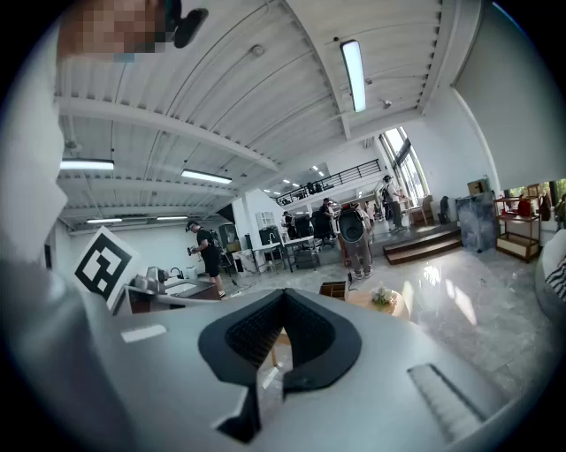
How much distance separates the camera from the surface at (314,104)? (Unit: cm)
165.4
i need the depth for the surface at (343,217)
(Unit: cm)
170.8
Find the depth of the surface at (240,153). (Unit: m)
2.279
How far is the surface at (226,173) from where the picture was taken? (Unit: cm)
314.6
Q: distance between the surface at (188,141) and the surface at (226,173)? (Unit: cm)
142.6
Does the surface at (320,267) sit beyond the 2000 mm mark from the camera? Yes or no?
Yes
